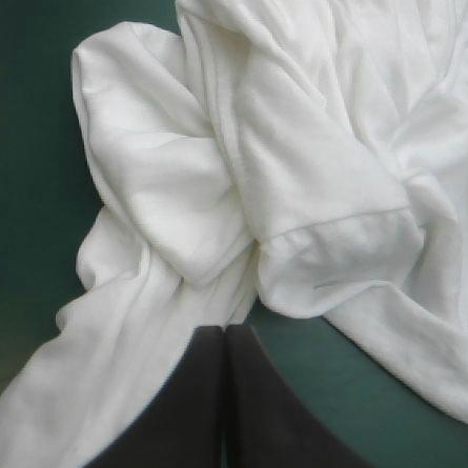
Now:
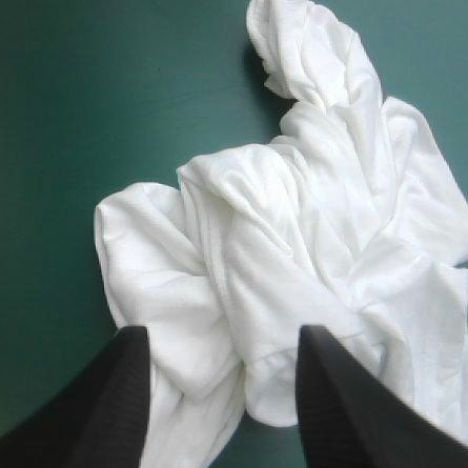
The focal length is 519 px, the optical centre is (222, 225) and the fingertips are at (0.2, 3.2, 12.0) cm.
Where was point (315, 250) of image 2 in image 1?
[355, 101]
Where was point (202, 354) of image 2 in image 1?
[206, 233]
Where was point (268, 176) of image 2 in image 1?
[297, 0]
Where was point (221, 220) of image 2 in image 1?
[232, 64]
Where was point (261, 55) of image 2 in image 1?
out of view
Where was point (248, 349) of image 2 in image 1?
[264, 224]
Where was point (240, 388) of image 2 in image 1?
[251, 272]
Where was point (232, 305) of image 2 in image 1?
[246, 171]
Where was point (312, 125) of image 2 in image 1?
out of view
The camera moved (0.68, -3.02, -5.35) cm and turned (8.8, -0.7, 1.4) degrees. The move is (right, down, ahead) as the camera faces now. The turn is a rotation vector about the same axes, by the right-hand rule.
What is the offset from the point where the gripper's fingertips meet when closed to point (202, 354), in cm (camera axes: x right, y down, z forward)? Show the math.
Match in image 1: (206, 233)
Lens distortion: small
With the camera's turn undone = (206, 233) rotated by (-8.8, 0.7, -1.4) degrees = (213, 314)
Shift in y = 314 - 354 = -40 px
Pixels from centre = 314 - 225 = 89 px
Depth = (focal length * move down - pixels from centre * move ahead) / shift = (519 * (-3.02) - 89 * (-5.35)) / (-40) = (-1567.38 - (-476.15)) / (-40) = -1091.23 / (-40) = 27.3 cm
Right of the camera = (x - centre x) * depth / focal length = (202 - 222) * 27.3 / 519 = -1.1 cm
Down from the camera = (y - centre y) * depth / focal length = (354 - 225) * 27.3 / 519 = 6.8 cm
From the fingertips = (right, down, depth) - fingertips = (-1.1, 6.8, 27.3) - (0.2, 3.2, 12.0) = (-1.3, 3.6, 15.3) cm
Between the fingers? no
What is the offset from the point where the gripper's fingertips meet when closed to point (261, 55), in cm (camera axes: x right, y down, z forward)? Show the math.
Match in image 1: out of view, so can't triangulate
Depth by eye ~ 34.5 cm
Right of the camera = (x - centre x) * depth / focal length = (261 - 222) * 34.5 / 519 = 2.6 cm
Down from the camera = (y - centre y) * depth / focal length = (55 - 225) * 34.5 / 519 = -11.3 cm
From the fingertips = (right, down, depth) - fingertips = (2.6, -11.3, 34.5) - (0.2, 3.2, 12.0) = (2.4, -14.5, 22.5) cm
Between the fingers? no
